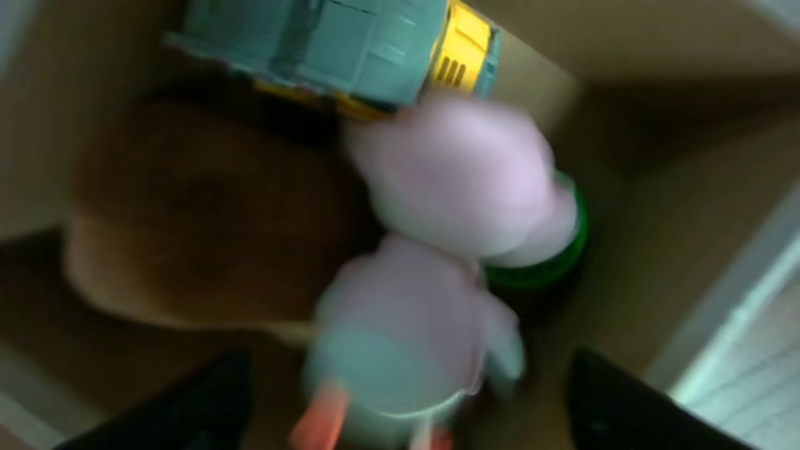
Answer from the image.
* **the brown plush toy distance (gripper tips) (cm):** 7.1
